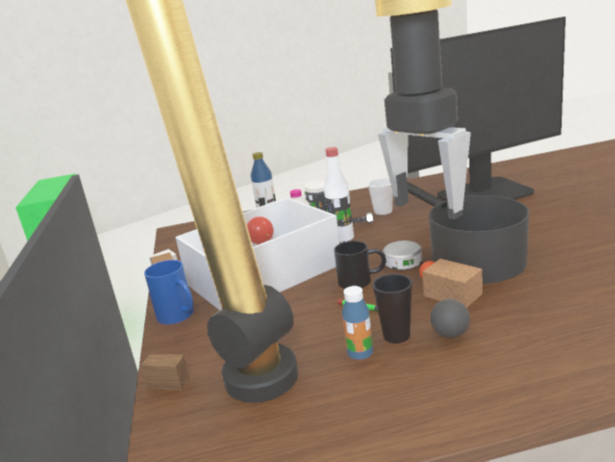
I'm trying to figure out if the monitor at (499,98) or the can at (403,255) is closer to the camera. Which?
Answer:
The can
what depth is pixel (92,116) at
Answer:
407.9 centimeters
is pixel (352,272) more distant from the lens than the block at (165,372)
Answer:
Yes
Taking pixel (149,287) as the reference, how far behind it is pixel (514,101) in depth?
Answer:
37.3 centimeters
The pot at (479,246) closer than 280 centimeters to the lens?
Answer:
Yes
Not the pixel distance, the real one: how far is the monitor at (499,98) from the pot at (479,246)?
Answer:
56.4 centimeters
